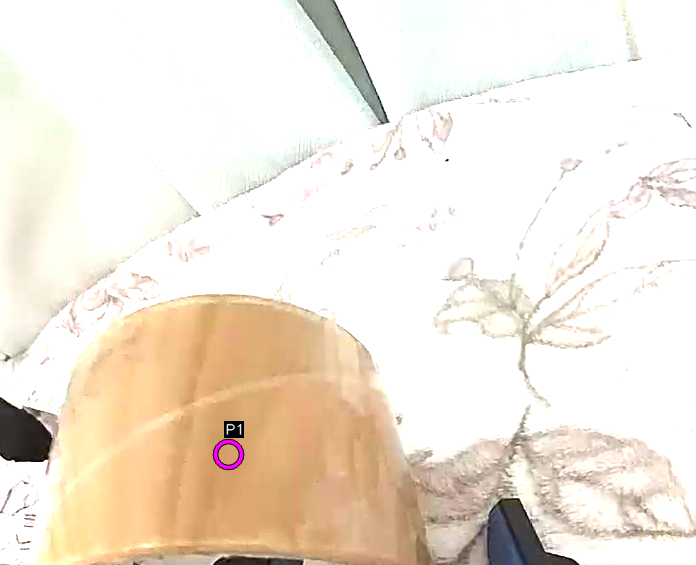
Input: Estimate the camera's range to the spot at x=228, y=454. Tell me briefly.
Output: Somewhere near 7.5 cm.
